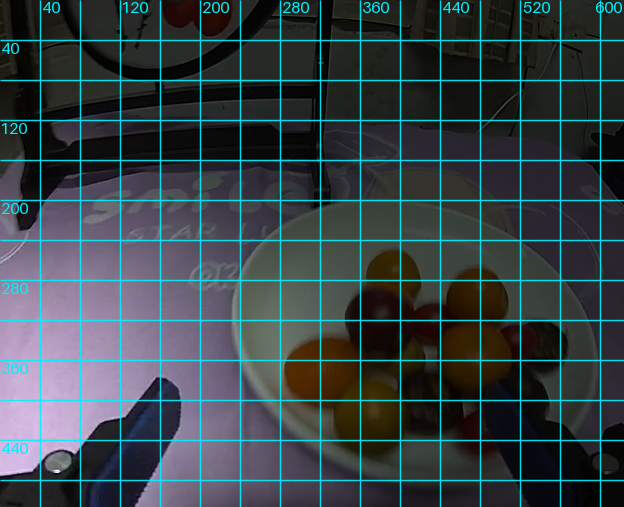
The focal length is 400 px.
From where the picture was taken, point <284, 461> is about 7.5 inches away.
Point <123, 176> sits 16.8 inches from the camera.
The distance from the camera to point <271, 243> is 11.5 inches.
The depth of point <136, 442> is 3.2 inches.
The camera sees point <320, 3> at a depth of 12.8 inches.
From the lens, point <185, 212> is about 14.3 inches away.
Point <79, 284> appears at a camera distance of 11.2 inches.
